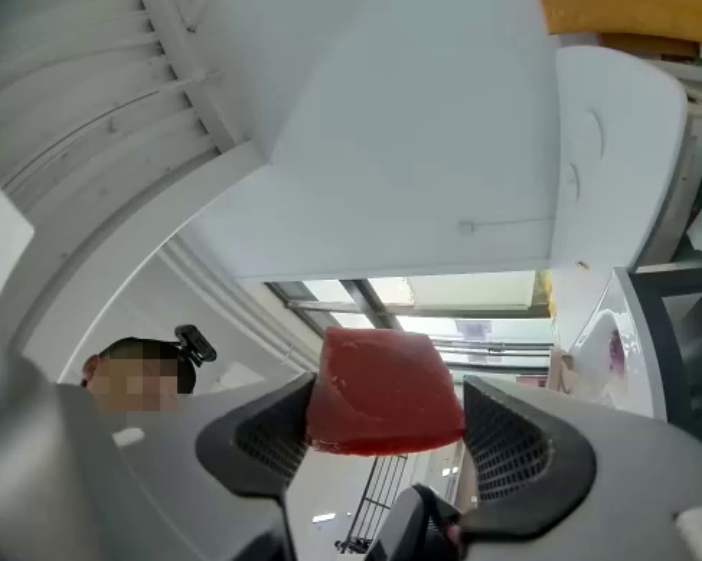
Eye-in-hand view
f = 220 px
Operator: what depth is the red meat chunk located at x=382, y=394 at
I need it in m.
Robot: About 0.082 m.
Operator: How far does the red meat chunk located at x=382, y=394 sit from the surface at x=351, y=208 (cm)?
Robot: Just about 141.1 cm.
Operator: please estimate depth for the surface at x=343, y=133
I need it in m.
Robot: Around 1.029 m.
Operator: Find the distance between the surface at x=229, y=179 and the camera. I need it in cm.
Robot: Approximately 119.7 cm.
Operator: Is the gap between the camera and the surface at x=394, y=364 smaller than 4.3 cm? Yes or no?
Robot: no
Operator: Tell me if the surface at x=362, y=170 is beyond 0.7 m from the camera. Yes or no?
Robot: yes
